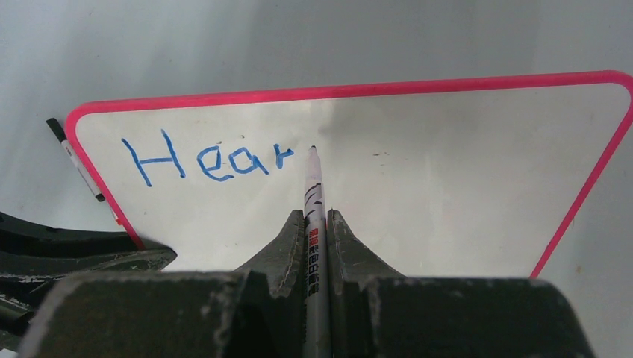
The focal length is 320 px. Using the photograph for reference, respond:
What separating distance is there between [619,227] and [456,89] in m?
0.351

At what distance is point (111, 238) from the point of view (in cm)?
25.8

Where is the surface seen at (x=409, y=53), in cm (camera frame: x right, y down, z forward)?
(12.0, -16.9, 42.3)

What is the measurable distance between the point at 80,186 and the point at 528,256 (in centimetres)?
52.3

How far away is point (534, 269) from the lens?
277 millimetres

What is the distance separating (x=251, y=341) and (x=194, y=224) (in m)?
0.244

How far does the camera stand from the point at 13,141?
1.461ft

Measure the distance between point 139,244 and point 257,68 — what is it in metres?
0.274

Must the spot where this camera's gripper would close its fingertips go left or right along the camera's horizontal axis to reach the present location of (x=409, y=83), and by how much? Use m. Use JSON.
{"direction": "right", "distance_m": 0.053}

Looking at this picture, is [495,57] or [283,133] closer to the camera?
[283,133]

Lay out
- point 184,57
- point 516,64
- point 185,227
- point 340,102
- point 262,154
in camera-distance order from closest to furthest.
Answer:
point 340,102
point 262,154
point 185,227
point 516,64
point 184,57

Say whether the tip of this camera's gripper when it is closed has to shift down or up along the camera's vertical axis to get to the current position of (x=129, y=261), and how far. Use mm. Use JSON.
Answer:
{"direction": "down", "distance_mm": 46}

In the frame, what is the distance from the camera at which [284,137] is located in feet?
0.671

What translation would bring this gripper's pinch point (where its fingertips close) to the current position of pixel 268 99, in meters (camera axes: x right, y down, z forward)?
(-0.029, -0.065, 0.039)

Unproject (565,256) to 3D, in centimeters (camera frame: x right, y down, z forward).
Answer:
(28.7, 8.9, 36.9)

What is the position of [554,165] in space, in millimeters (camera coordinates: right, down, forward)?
(158, -10, 213)

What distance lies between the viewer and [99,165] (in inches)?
8.63

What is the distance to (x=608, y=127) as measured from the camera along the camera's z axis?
19.6cm

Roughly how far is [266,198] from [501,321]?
213 mm

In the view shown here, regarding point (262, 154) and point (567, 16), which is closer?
point (262, 154)

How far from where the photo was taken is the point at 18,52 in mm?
471

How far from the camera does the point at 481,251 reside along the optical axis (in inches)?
10.42

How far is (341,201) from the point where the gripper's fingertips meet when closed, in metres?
0.088

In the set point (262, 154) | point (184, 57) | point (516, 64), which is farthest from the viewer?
point (184, 57)

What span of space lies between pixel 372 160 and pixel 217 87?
0.302 metres

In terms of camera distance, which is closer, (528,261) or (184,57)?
(528,261)

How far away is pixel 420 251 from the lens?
0.878 feet
